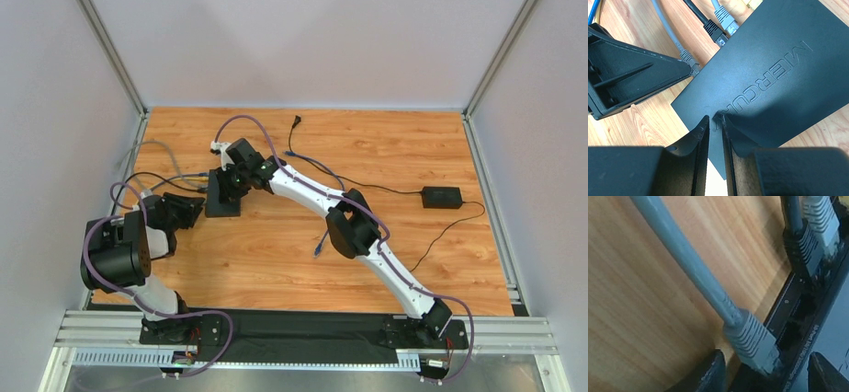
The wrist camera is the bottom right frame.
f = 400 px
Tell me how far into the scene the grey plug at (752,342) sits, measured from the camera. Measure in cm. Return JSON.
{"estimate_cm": 13.8}
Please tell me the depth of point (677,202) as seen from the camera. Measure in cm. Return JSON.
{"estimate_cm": 11.8}
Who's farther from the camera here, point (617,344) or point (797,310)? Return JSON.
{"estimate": "point (797,310)"}
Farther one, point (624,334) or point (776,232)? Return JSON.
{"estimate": "point (776,232)"}
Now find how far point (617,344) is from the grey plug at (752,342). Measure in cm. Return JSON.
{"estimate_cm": 4.7}
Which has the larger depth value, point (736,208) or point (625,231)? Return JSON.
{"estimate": "point (736,208)"}
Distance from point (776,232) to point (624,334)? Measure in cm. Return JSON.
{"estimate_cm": 7.8}
